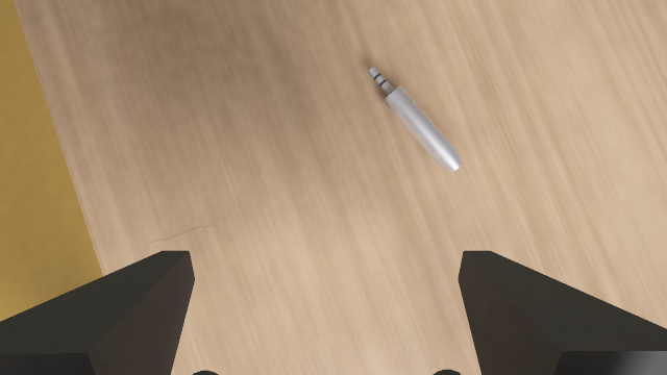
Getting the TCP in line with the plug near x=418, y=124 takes 3.7 centimeters right and 1.5 centimeters up.
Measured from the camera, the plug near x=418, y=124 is 16.5 centimeters away.
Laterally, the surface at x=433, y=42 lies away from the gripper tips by 4.7 centimeters right.
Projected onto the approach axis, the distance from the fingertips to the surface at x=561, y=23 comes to 11.4 centimeters.
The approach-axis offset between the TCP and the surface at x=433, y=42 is 10.1 centimeters.
